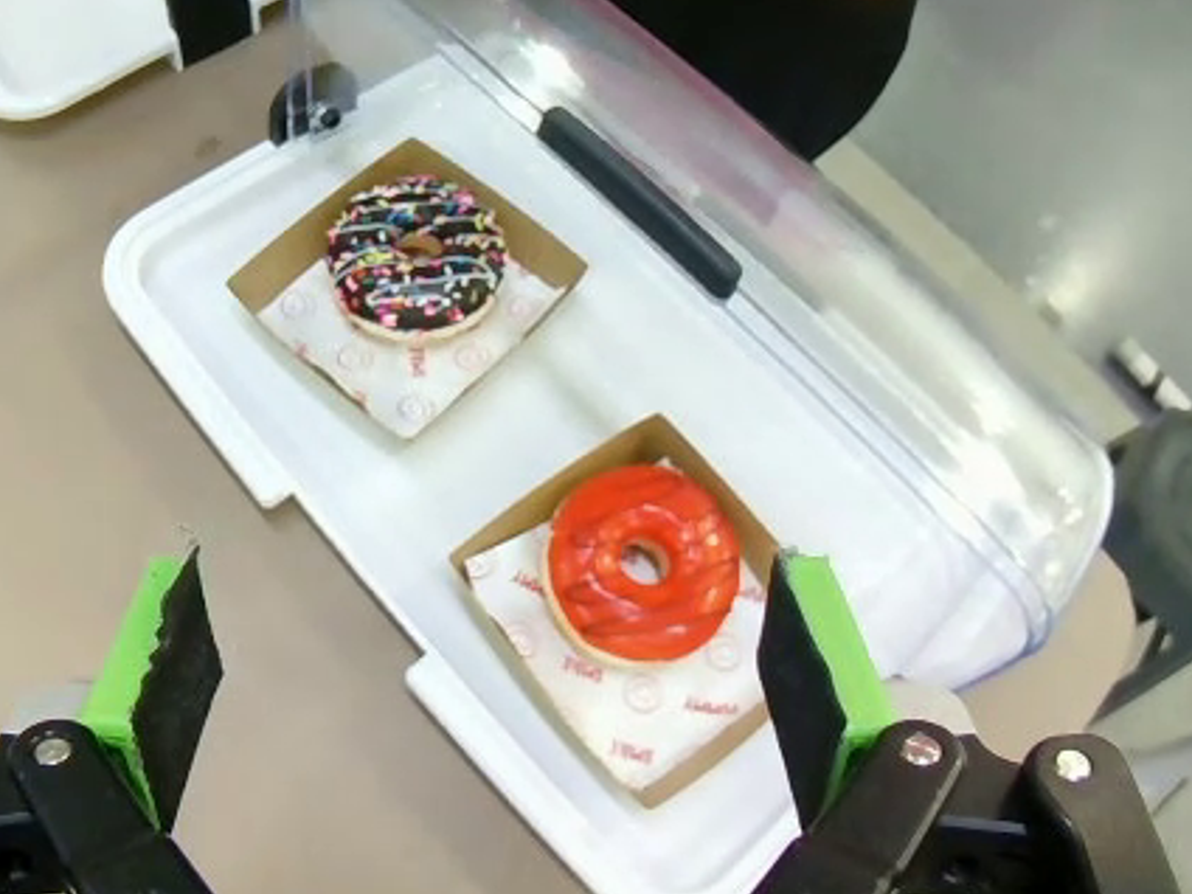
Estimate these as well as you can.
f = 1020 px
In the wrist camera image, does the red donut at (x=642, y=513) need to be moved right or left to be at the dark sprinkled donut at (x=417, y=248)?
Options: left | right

left

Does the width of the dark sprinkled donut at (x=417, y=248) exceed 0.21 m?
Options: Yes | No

No

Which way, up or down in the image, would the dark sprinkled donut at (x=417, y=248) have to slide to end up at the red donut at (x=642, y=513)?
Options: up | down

down

